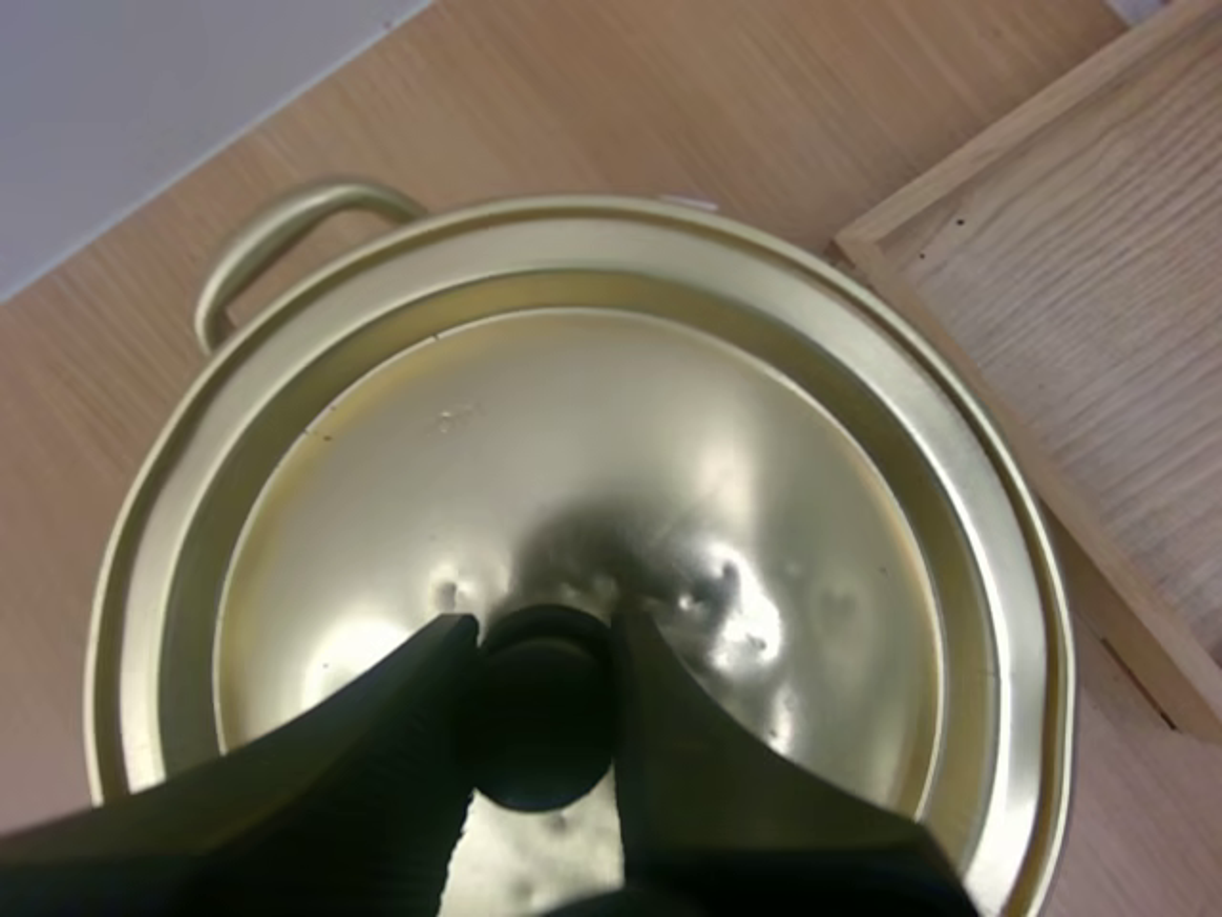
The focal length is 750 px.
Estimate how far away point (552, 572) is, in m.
0.140
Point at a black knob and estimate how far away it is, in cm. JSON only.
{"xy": [539, 725], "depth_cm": 10.9}
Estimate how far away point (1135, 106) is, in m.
0.212
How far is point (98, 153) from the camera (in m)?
0.235
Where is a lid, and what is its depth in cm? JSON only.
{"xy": [764, 514], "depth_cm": 13.8}
